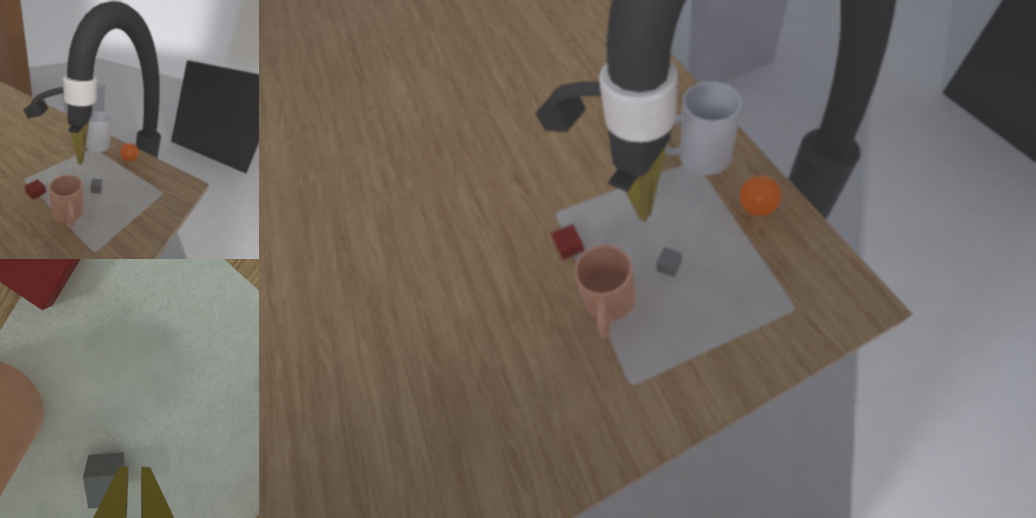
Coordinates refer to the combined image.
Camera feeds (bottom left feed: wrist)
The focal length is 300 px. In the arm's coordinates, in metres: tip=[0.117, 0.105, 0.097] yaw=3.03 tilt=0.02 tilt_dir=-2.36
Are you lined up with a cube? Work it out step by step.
Cube: pixel (100, 475)
Going straight down, the gripper lands at: (134, 413)
Error right in the picture ≈ -0.022 m
Error up in the picture ≈ -0.032 m
Picture right, in the arm's axes = (cos(yaw), sin(yaw)) = (cos(3.03), sin(3.03)) = (-0.994, 0.111)
Picture up, in the arm's axes = (-sin(yaw), cos(yaw)) = (-0.111, -0.994)
Move = error right · picture right + error up · picture up = -0.022 · (-0.994, 0.111) + (-0.032) · (-0.111, -0.994) = (0.025, 0.029) m
New position = tip + move = (0.117, 0.105) + (0.025, 0.029) = (0.142, 0.134) m
Distance to move = √(0.025² + 0.029²) = 0.038 m
Lined up (within 0.02 m)? 0.038 ≥ 0.02, so no
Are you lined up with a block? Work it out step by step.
Block: pixel (34, 266)
Going straight down, the gripper lands at: (134, 413)
Error right in the picture ≈ -0.053 m
Error up in the picture ≈ 0.094 m
Picture right, in the arm's axes = (cos(yaw), sin(yaw)) = (cos(3.03), sin(3.03)) = (-0.994, 0.111)
Picture up, in the arm's axes = (-sin(yaw), cos(yaw)) = (-0.111, -0.994)
Move = error right · picture right + error up · picture up = -0.053 · (-0.994, 0.111) + 0.094 · (-0.111, -0.994) = (0.042, -0.099) m
New position = tip + move = (0.117, 0.105) + (0.042, -0.099) = (0.159, 0.006) m
Distance to move = √(0.042² + (-0.099)²) = 0.108 m
Lined up (within 0.02 m)? 0.108 ≥ 0.02, so no
